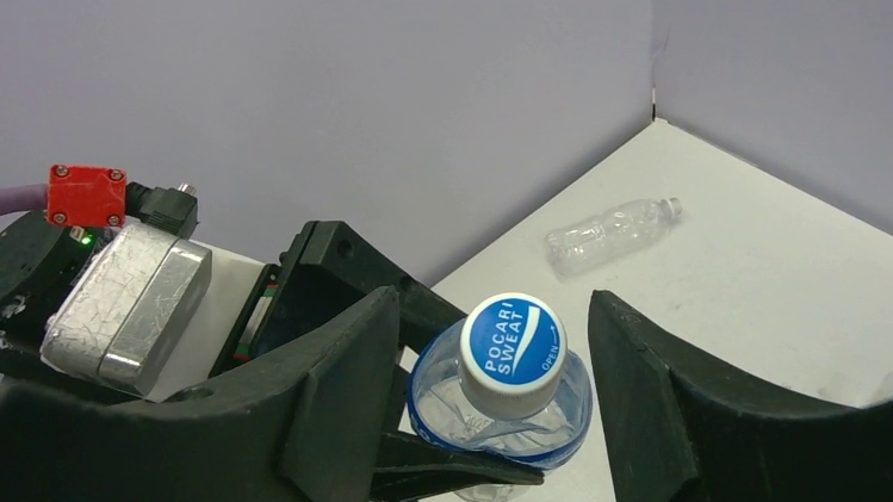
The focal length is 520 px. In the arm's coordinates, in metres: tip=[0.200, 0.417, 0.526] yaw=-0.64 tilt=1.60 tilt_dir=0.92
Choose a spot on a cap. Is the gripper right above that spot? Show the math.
Cap: pixel (514, 344)
Where the gripper would land: (495, 302)
Offset right in the image: about 0.005 m
Offset up in the image: about -0.012 m
Image right, in the arm's axes = (cos(yaw), sin(yaw)) = (cos(-0.64), sin(-0.64)) = (0.802, -0.597)
Image up, in the arm's axes = (-sin(yaw), cos(yaw)) = (0.597, 0.802)
Move = offset right * image right + offset up * image up = 0.005 * (0.802, -0.597) + (-0.012) * (0.597, 0.802) = (-0.003, -0.013) m
New position = tip + move = (0.200, 0.417) + (-0.003, -0.013) = (0.197, 0.404) m
Length of the move = sqrt((-0.003)^2 + (-0.013)^2) = 0.013 m
Lined up (within 0.02 m)? 0.013 < 0.02, so yes
